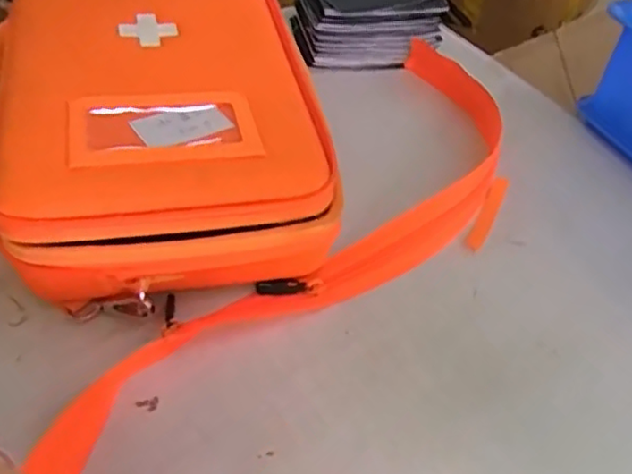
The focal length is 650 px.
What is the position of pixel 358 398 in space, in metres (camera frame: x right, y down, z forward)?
(0.023, 0.085, 0.342)

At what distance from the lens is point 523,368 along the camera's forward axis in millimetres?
359

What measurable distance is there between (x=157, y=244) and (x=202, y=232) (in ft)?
0.078

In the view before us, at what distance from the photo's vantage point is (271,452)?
319 mm

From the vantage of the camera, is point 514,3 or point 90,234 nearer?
point 90,234

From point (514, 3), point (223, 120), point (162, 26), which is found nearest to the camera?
point (223, 120)

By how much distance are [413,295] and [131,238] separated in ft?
0.550

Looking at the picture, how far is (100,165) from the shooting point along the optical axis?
0.336m

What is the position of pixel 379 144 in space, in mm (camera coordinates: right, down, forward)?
(49, -72, 502)

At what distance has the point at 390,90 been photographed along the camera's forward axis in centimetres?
54.6

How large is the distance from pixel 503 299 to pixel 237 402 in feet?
0.562

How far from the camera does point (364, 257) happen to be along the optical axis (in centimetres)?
40.0

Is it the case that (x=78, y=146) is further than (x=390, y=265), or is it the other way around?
(x=390, y=265)

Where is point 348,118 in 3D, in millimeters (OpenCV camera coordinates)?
(26, -94, 512)

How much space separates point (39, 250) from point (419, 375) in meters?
0.209

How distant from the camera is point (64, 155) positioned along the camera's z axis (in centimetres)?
33.2

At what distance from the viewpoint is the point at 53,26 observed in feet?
1.369

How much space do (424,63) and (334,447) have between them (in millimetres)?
342

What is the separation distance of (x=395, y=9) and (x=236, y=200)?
274mm

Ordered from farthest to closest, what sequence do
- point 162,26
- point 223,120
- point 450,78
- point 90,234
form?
point 450,78
point 162,26
point 223,120
point 90,234

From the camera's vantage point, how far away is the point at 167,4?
1.512ft

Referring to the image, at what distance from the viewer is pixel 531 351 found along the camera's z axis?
36.6 cm

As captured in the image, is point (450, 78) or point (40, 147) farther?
point (450, 78)
